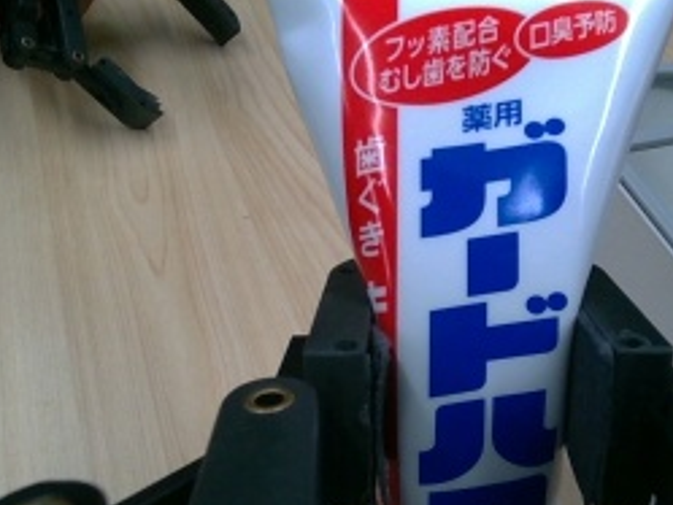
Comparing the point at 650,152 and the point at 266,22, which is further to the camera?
the point at 266,22

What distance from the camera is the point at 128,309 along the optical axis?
0.277 metres

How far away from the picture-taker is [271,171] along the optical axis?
1.093 ft

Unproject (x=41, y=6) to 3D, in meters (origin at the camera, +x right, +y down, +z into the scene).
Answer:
(-0.143, -0.121, 0.310)

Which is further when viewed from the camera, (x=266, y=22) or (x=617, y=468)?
(x=266, y=22)

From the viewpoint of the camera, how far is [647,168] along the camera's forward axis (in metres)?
0.206

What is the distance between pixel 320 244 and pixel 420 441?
222 mm

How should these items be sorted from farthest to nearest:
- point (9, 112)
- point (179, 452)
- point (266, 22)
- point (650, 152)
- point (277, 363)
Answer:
point (266, 22) → point (9, 112) → point (277, 363) → point (179, 452) → point (650, 152)

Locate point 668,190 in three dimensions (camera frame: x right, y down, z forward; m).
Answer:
(0.128, -0.024, 0.211)

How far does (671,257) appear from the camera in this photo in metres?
0.161

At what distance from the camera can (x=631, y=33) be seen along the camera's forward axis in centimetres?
6.6

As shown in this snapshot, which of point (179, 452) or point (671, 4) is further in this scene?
point (179, 452)

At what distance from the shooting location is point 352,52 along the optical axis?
0.070 metres

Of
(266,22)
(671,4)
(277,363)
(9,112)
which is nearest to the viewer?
(671,4)

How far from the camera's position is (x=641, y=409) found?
0.068 metres

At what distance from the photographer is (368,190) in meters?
0.075

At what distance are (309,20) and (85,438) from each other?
217mm

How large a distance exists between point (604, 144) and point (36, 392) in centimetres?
24.7

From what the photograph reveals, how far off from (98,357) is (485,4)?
239 mm

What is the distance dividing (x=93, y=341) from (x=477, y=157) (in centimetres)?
23.4

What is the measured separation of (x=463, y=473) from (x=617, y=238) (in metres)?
0.130

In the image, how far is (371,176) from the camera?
74mm

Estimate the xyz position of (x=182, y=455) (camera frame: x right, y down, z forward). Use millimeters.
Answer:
(-58, 79, 236)
